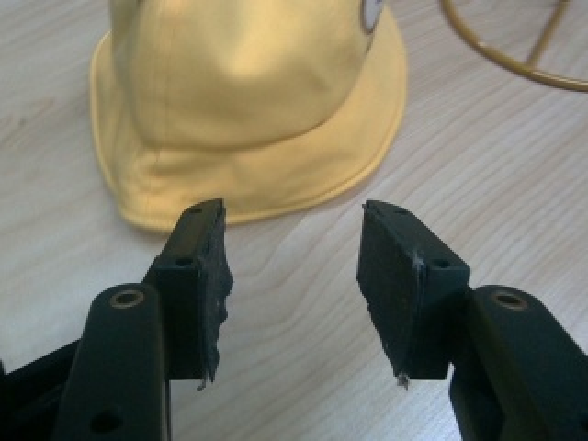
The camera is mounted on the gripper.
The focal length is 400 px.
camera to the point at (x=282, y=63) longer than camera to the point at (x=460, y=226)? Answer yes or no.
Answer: No.
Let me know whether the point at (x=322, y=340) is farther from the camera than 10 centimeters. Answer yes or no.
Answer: Yes.
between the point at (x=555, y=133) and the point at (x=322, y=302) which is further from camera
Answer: The point at (x=555, y=133).
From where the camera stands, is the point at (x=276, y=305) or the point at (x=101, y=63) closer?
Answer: The point at (x=276, y=305).
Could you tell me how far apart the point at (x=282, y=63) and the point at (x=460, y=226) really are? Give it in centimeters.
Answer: ~12 centimeters.
